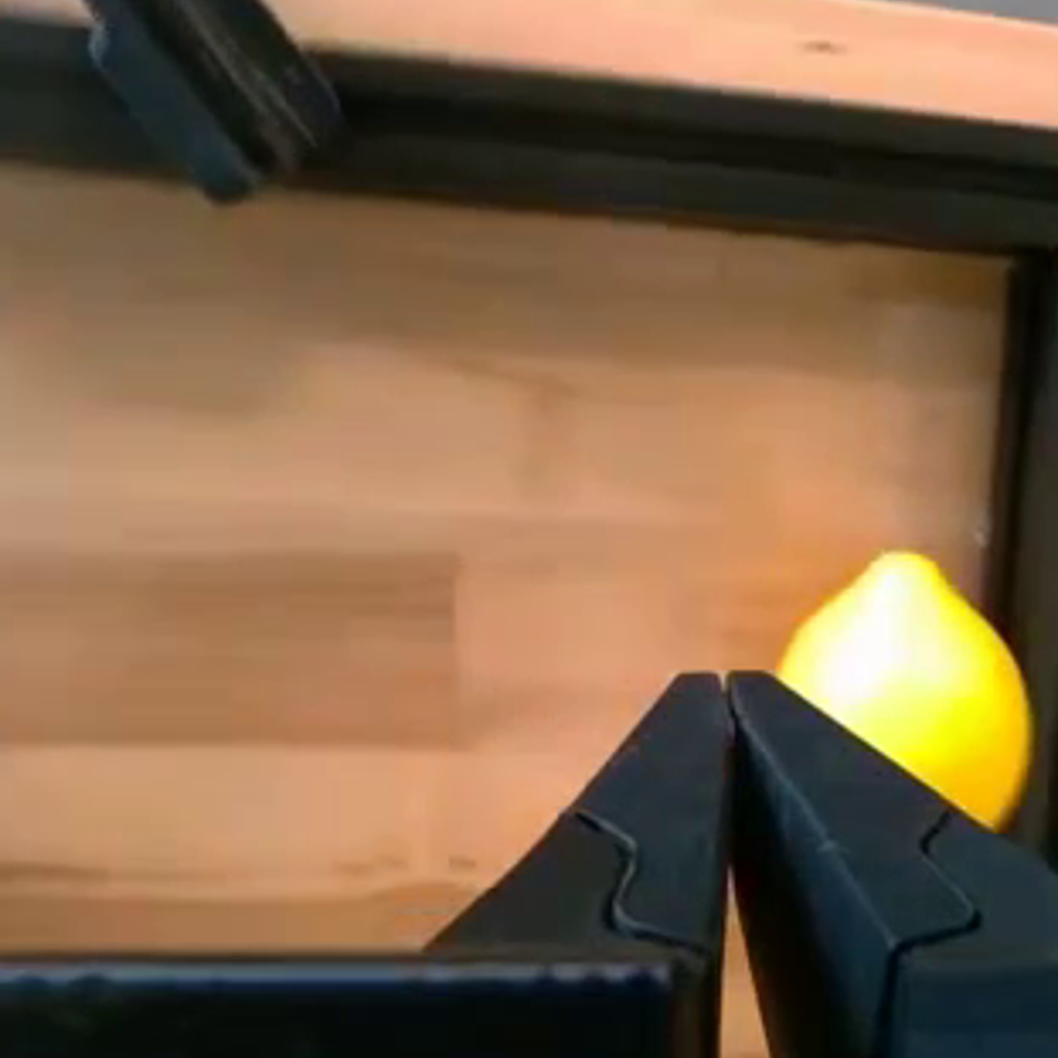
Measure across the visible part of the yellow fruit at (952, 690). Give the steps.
True size ≈ 4.0 cm
Opposite edges: (830, 602), (1029, 746)
Size in the image = √((1029 - 830)² + (746 - 602)²) = 246 px
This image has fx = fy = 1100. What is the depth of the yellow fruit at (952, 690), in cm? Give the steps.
Distance from the camera = focal length × true size / size in the image = 1100 × 4.0 / 246 = 17.9 cm
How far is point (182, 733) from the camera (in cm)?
19.0
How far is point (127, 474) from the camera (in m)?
0.18
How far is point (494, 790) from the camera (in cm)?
20.1
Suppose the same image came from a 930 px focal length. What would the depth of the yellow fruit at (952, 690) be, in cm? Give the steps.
Distance from the camera = focal length × true size / size in the image = 930 × 4.0 / 246 = 15.1 cm
